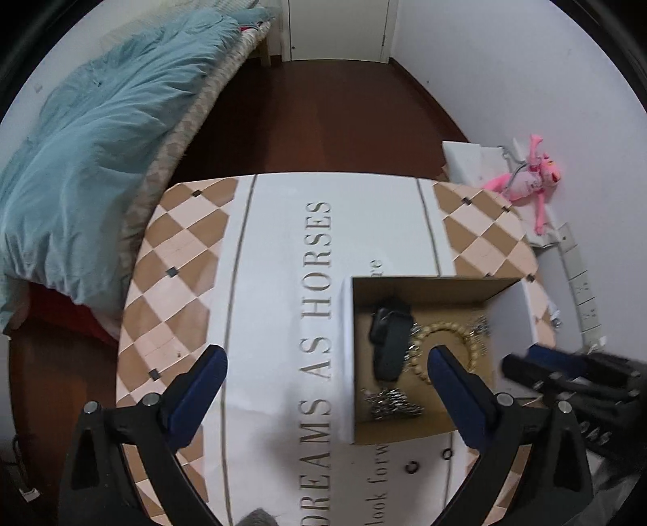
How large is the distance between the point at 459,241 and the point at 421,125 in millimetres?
1222

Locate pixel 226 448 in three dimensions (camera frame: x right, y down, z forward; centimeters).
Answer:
(-9.4, 16.7, 18.1)

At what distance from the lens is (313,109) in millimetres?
1142

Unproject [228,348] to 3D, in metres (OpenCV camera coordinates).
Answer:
(-0.094, 0.072, 0.223)

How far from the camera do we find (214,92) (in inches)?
20.37

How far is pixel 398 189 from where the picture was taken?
31.1 centimetres

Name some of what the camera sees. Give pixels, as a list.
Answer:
- blue quilt [89,154]

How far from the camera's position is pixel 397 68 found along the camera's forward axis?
1486 mm

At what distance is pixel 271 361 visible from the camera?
0.723 ft

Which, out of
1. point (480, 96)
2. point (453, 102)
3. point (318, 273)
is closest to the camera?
point (318, 273)

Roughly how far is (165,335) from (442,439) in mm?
310

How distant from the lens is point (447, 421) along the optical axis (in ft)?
0.532

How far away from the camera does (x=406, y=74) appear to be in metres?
1.381

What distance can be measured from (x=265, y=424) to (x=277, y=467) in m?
0.046

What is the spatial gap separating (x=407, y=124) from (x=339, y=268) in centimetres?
126.1

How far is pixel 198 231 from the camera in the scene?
27.6 centimetres

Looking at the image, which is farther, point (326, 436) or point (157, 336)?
point (157, 336)

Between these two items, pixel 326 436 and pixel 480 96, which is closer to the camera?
pixel 326 436
